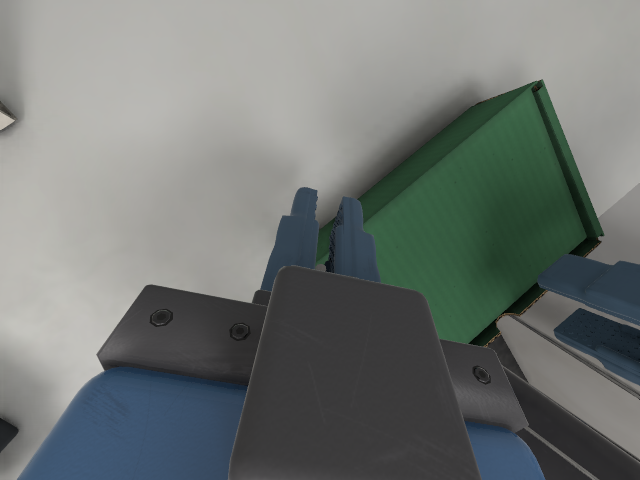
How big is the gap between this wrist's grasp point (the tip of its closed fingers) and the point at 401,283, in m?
0.094

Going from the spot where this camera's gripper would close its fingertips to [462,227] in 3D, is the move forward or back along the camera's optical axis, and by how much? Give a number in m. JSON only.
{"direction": "forward", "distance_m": 0.061}

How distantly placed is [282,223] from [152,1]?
21.1cm

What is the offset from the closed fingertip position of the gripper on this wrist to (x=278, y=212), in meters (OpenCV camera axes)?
(-0.039, -0.010, 0.094)

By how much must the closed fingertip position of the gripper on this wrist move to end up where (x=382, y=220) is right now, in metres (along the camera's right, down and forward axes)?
(0.041, 0.001, 0.042)

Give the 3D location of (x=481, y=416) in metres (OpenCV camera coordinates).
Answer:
(0.036, 0.039, 0.064)

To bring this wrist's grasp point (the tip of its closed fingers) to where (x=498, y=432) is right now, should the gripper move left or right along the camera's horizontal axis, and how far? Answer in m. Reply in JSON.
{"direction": "right", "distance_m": 0.037}

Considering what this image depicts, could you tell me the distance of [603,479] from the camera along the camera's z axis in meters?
0.507

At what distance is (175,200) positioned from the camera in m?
0.231

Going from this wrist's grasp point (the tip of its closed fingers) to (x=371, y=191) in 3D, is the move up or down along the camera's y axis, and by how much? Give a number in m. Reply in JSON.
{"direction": "up", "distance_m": 0.029}

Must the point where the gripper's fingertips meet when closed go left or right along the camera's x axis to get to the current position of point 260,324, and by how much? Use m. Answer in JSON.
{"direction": "left", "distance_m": 0.017}

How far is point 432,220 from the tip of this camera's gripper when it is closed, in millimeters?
96

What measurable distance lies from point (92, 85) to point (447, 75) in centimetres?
29.1

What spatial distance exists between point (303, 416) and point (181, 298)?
47mm

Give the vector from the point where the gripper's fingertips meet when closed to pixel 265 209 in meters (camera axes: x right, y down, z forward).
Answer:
(-0.050, -0.012, 0.091)

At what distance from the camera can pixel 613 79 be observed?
1.028 feet

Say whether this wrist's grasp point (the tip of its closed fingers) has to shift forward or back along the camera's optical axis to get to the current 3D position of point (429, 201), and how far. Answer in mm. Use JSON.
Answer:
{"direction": "forward", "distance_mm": 49}

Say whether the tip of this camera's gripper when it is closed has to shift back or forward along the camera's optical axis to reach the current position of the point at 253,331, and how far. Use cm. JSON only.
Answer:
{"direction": "back", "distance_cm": 9.0}

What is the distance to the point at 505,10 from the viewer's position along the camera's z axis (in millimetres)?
269

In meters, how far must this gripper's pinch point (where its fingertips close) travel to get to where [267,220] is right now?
0.105
